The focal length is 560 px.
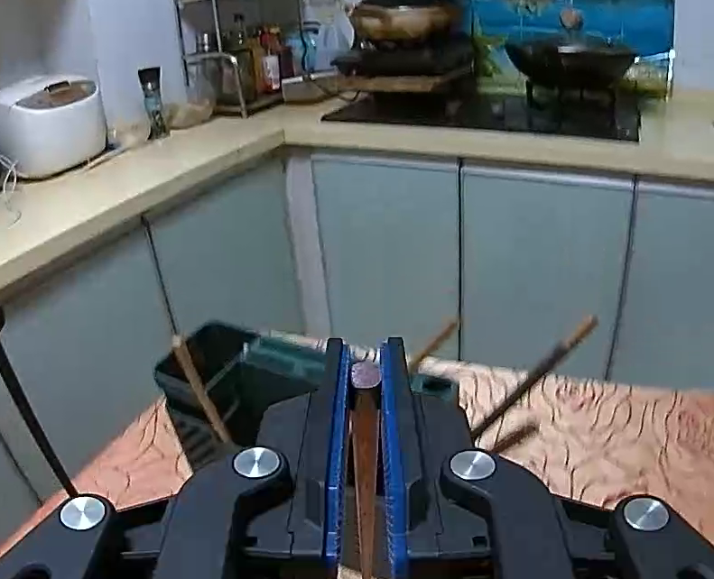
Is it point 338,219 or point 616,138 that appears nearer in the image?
point 616,138

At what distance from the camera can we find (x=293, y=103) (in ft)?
4.943

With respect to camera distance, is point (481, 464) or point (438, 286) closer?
point (481, 464)

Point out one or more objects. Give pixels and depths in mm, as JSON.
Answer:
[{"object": "cloth", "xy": [641, 443], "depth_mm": 476}]

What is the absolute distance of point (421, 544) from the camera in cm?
6.9

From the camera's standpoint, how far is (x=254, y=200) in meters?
1.246

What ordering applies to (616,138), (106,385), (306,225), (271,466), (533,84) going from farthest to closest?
(306,225) > (533,84) > (616,138) > (106,385) > (271,466)

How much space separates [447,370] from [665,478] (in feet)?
0.881

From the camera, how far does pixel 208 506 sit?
0.232ft

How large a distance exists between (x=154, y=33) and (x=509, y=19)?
99.5 cm

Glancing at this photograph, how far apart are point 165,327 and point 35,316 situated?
0.312 m

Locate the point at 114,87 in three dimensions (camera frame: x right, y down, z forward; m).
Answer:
(-0.614, -0.493, 1.233)

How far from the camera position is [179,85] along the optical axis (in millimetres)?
1433

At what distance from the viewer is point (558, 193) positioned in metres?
1.040

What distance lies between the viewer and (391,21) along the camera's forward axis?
1.197 meters

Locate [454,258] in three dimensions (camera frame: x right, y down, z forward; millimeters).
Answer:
(217, -68, 1227)

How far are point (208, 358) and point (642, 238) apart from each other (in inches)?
35.34

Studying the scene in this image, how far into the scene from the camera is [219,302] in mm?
1207
